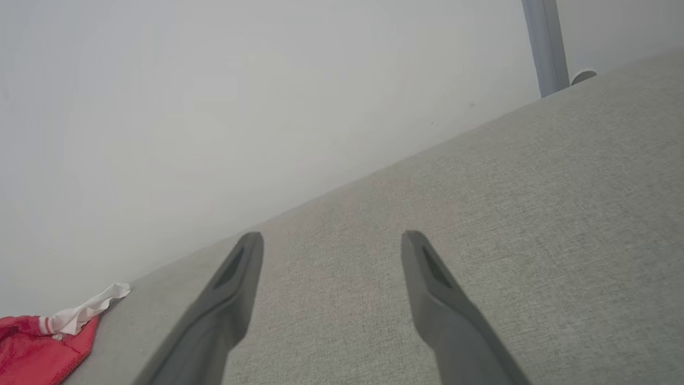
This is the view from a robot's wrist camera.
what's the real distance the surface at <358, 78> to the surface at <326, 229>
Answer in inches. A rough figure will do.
10 inches
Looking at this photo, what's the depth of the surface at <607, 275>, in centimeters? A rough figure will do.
20 centimeters
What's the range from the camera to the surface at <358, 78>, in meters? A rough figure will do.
0.51 meters
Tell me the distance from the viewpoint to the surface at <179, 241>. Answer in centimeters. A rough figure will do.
66 centimeters
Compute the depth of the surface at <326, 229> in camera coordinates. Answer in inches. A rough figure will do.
14 inches
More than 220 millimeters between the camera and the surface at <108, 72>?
yep
